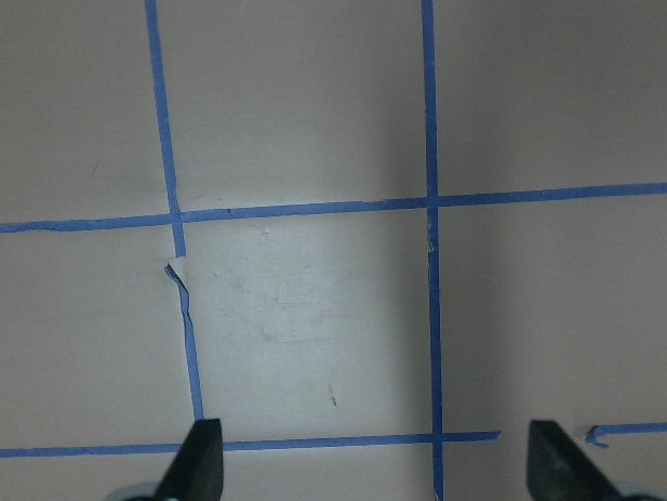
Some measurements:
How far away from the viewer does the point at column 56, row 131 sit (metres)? 0.460 m
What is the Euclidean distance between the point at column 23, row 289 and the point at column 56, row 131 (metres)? 0.159 m
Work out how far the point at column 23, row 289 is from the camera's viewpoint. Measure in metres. 0.491 m
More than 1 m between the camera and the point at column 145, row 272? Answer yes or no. No
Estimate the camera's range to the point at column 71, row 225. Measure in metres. 0.477 m
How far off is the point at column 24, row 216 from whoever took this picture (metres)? 0.476 m
